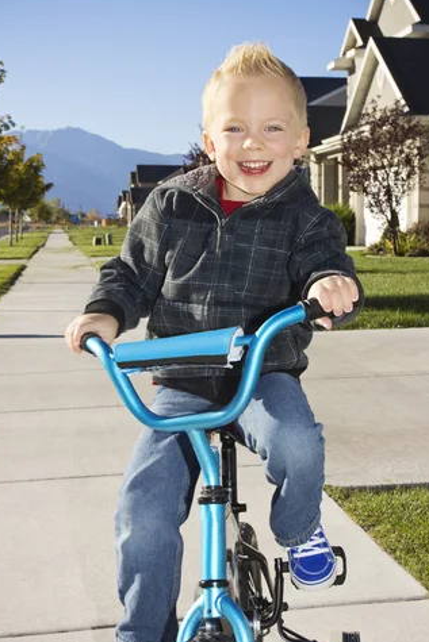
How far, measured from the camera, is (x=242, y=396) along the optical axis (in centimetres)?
190

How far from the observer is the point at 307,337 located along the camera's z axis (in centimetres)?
255

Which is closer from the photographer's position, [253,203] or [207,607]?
[207,607]

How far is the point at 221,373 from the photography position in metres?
2.45

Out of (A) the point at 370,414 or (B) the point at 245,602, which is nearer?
(B) the point at 245,602

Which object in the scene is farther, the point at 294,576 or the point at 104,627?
the point at 104,627

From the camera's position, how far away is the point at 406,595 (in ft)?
10.7

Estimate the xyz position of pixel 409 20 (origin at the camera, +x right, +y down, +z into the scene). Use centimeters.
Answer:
(553, -852, 2620)

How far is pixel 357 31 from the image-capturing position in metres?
28.2

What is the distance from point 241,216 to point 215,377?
1.53ft

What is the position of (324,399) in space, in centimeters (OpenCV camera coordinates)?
(74, 53, 624)

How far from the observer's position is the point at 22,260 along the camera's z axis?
2666cm

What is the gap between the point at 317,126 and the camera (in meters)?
30.0

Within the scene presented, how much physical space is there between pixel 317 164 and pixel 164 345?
90.8 ft

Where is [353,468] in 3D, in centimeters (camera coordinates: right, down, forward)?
(71, 76, 471)

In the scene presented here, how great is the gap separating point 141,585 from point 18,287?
14239 mm

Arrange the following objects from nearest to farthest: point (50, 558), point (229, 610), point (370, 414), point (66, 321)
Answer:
point (229, 610) < point (50, 558) < point (370, 414) < point (66, 321)

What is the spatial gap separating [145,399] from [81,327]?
424cm

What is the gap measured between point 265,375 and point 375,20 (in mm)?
28672

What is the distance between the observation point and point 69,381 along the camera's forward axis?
7067mm

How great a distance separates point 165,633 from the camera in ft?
7.60

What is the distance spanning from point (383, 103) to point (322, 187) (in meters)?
4.82

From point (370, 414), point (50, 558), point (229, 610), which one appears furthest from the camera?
point (370, 414)
